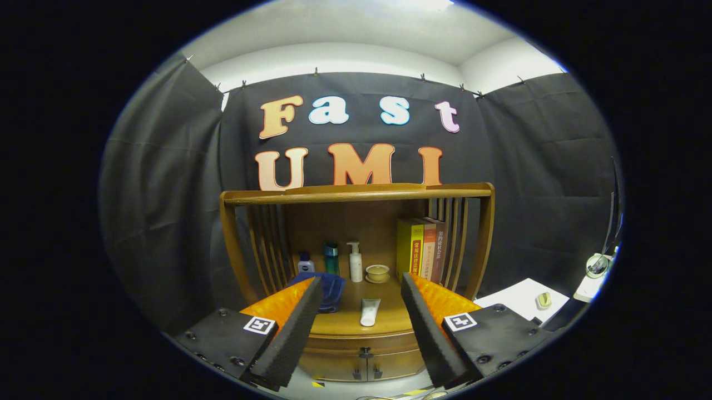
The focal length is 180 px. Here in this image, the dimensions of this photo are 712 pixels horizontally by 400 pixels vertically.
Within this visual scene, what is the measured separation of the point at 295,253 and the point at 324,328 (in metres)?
0.36

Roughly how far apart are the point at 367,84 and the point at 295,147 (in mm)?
698

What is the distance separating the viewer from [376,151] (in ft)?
3.25

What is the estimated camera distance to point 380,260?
0.67m

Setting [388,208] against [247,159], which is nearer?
[388,208]

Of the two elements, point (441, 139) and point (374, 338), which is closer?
point (374, 338)

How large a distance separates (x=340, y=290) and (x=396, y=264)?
26.1cm

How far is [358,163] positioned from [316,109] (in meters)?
0.49

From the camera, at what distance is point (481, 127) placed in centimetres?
103.0

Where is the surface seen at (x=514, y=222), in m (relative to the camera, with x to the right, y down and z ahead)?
(1.104, 0.126, 0.962)

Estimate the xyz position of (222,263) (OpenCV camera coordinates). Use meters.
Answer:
(-0.834, 0.391, 0.814)

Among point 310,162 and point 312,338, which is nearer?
point 312,338

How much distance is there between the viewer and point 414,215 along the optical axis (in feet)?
2.18

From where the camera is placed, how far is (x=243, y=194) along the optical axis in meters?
0.35

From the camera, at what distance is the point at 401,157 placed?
101.1 cm

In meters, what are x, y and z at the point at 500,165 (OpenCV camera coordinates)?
(1.038, -0.359, 1.030)

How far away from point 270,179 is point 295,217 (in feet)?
1.63

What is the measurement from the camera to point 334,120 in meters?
0.97

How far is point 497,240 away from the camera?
0.98 meters

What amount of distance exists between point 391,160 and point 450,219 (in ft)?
2.01

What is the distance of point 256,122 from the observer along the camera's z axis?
0.93 m

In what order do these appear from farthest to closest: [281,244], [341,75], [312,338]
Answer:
[341,75], [281,244], [312,338]

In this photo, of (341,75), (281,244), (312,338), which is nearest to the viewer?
(312,338)
